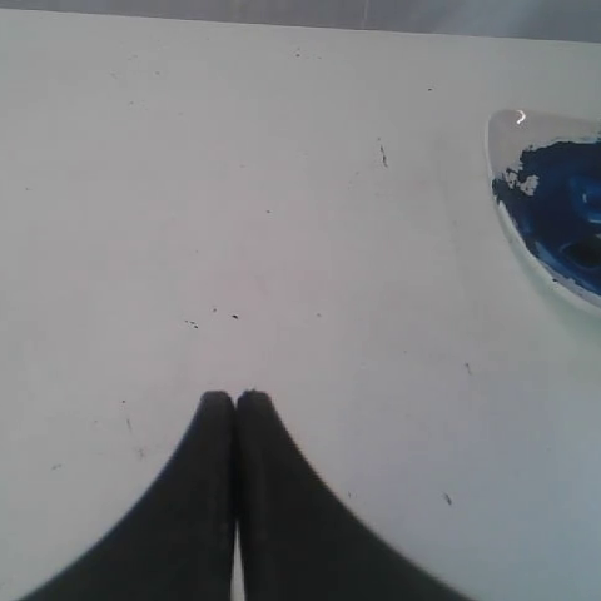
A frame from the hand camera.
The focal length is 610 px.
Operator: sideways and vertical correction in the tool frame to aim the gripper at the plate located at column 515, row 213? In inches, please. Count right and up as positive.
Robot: (+6.9, -1.1)
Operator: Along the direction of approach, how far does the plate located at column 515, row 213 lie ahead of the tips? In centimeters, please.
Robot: 26.8
